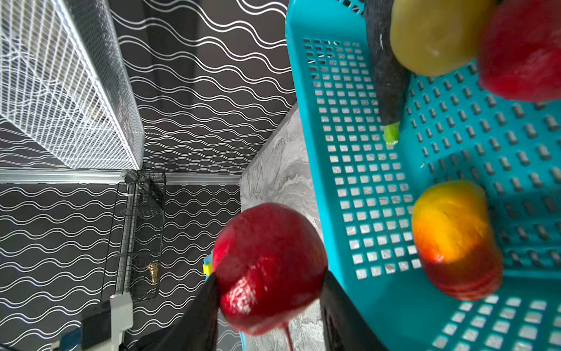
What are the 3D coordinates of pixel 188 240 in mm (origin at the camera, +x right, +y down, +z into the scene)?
(-315, 253, 750)

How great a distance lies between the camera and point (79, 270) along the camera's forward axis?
599mm

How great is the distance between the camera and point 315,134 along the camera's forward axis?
0.646 ft

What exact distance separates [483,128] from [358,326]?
0.19 metres

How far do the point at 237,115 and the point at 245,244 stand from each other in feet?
1.51

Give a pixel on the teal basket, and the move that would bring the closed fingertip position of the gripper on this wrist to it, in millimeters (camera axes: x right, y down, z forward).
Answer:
[364, 188], offset (90, -34, 92)

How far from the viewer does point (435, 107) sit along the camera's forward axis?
186mm

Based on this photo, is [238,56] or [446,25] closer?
[446,25]

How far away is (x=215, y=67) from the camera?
1.218 feet

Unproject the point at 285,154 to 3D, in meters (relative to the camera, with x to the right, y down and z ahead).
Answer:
(0.035, -0.035, 0.467)

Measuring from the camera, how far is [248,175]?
73.2 cm

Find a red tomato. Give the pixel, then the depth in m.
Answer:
(266,243), 0.081 m

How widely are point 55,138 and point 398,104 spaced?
1.452 feet

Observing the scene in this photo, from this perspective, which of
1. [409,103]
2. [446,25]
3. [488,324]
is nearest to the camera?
[488,324]

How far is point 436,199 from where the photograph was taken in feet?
0.50

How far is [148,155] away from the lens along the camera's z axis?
2.131ft

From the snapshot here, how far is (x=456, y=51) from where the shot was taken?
14.7 centimetres

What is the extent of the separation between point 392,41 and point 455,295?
201mm

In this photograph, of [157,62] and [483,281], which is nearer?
[483,281]
